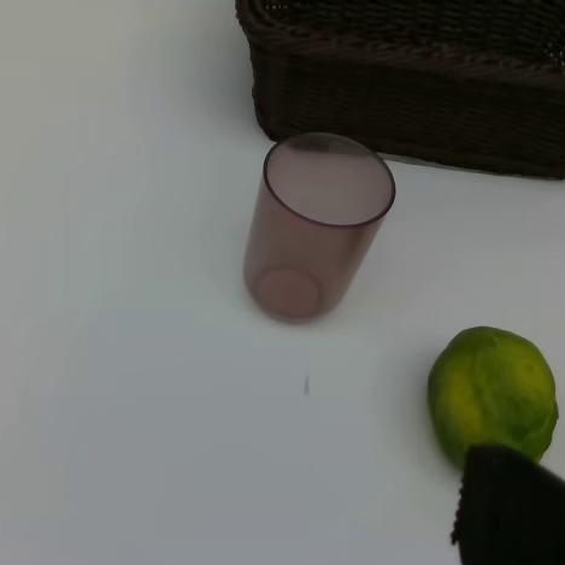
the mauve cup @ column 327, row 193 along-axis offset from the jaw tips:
11.5 inches
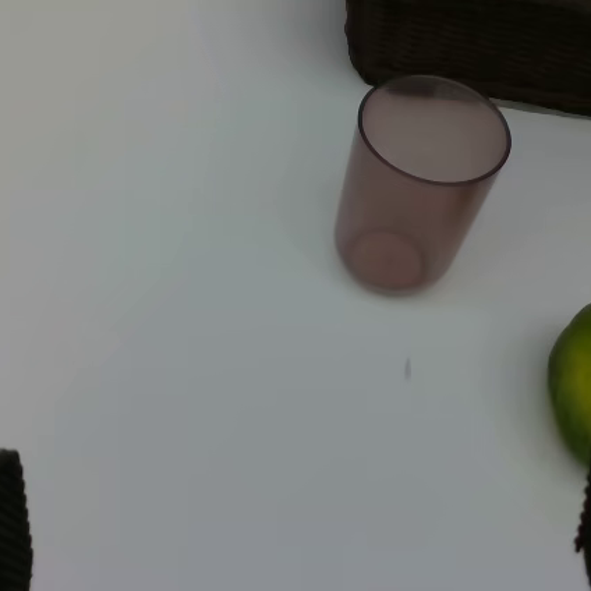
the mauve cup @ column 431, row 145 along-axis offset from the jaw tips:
11.5 inches
